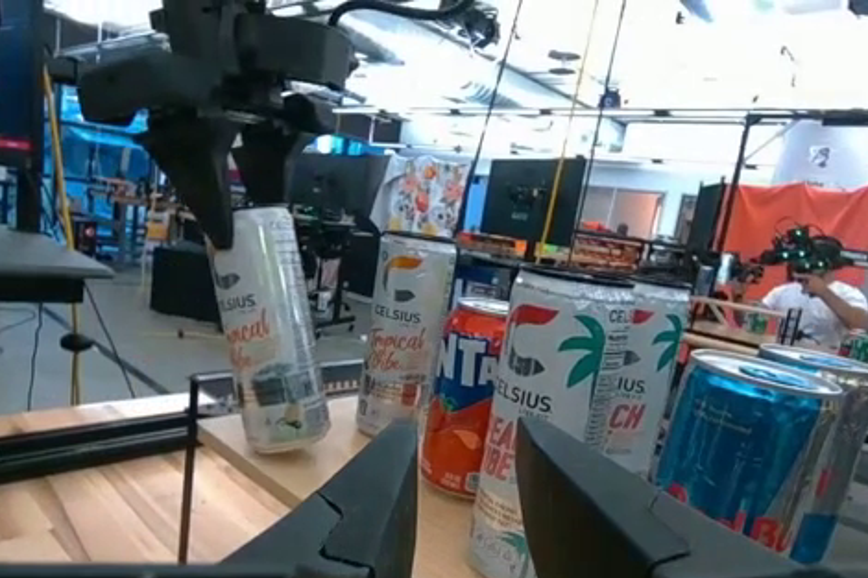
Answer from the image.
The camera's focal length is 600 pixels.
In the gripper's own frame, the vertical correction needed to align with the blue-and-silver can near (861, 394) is 2.4 in down.
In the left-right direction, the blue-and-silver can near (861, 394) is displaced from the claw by 7.3 in right.
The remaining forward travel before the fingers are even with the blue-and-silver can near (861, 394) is 5.5 in.
